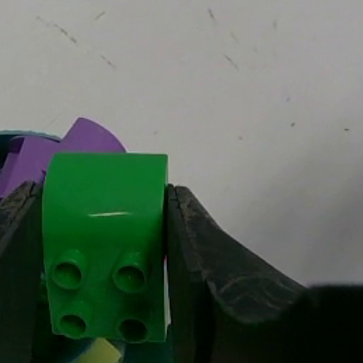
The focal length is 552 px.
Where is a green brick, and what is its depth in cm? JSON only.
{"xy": [104, 270], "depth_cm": 14.0}
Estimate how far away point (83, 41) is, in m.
0.399
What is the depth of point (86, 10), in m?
0.411
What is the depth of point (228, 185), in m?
0.394
